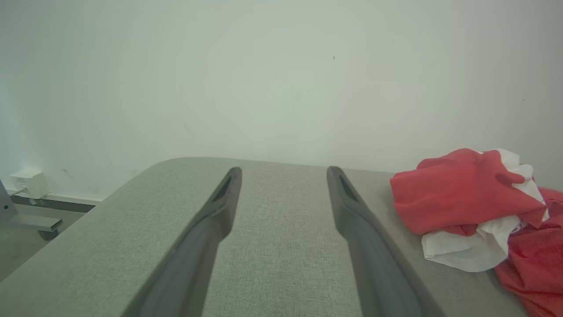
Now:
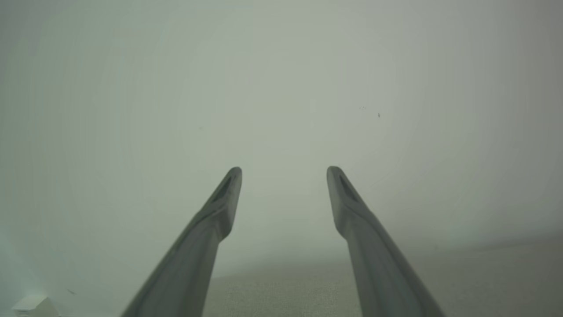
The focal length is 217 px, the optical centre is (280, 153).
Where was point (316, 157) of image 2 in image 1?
[276, 75]
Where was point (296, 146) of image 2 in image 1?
[262, 64]
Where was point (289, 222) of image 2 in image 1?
[251, 126]
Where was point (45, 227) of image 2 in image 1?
[49, 111]
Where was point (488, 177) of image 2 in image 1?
[401, 111]
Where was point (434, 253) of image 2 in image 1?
[355, 165]
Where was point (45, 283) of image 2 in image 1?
[42, 164]
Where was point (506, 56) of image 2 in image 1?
[428, 16]
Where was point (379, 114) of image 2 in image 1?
[327, 47]
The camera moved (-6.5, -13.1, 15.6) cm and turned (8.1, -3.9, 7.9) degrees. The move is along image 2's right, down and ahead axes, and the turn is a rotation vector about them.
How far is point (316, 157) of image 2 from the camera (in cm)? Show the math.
Same point in image 1: (276, 75)
Lens distortion: small
With the camera's turn undone = (276, 75) rotated by (-8.1, 3.9, -7.9) degrees = (282, 108)
Parallax in y = 108 - 157 = -49 px
Pixels from centre = 108 - 153 = -45 px
Depth = (focal length * move down - pixels from centre * move ahead) / parallax = (217 * (-13.1) - (-45) * 15.6) / (-49) = (-2842.7 - (-702)) / (-49) = -2140.7 / (-49) = 43.7 cm
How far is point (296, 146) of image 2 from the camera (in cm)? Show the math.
Same point in image 1: (262, 64)
Lens distortion: small
With the camera's turn undone = (262, 64) rotated by (-8.1, 3.9, -7.9) degrees = (268, 100)
Parallax in y = 100 - 146 = -46 px
Pixels from centre = 100 - 153 = -53 px
Depth = (focal length * move down - pixels from centre * move ahead) / parallax = (217 * (-13.1) - (-53) * 15.6) / (-46) = (-2842.7 - (-826.8)) / (-46) = -2015.9 / (-46) = 43.8 cm
